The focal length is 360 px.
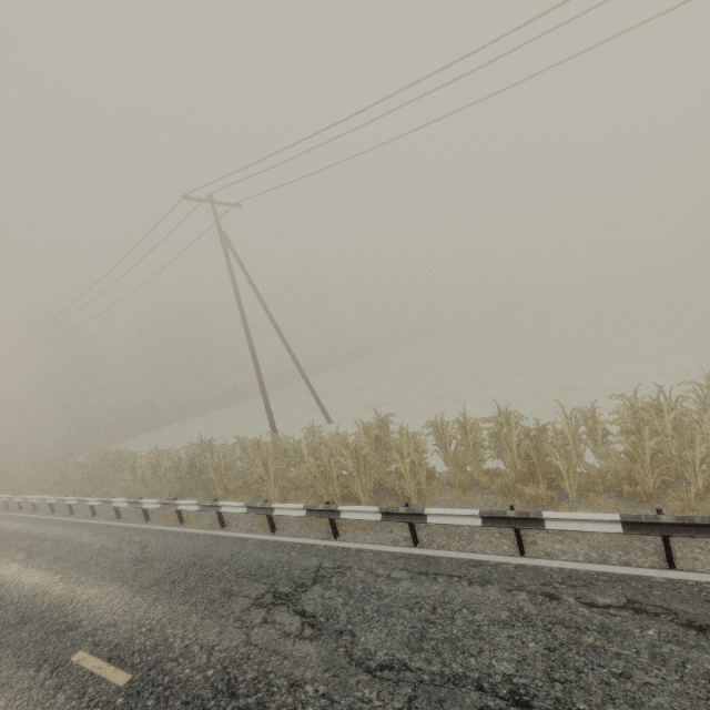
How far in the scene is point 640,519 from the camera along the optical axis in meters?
5.02

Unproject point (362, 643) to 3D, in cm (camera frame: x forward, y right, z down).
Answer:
(504, 10, 411)

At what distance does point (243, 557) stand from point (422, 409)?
13.0 m

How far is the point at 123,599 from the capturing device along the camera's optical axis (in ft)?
25.1

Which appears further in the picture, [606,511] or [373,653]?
[606,511]

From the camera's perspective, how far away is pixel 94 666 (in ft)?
19.5

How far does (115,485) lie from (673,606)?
2040 centimetres

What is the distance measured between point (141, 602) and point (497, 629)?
23.0 ft

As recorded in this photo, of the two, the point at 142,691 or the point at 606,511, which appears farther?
the point at 606,511

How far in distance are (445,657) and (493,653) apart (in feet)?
1.94

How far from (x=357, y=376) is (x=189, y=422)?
18326 mm

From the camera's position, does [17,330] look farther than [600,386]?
Yes

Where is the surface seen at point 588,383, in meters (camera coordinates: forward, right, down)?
(16.48, 10.84, 1.31)

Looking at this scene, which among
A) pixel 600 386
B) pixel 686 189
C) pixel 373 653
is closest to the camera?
pixel 373 653

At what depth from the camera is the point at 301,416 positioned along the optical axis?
26.5 metres

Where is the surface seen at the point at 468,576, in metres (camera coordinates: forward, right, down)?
(5.84, 1.87, 3.64)

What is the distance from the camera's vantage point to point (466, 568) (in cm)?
604

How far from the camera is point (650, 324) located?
84.7 ft

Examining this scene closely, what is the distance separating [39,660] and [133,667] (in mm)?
2360

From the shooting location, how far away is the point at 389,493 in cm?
976

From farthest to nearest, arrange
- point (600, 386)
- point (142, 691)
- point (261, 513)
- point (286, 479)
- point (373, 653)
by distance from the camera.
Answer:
point (600, 386), point (286, 479), point (261, 513), point (142, 691), point (373, 653)

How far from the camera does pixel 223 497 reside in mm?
12477

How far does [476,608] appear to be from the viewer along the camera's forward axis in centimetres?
516
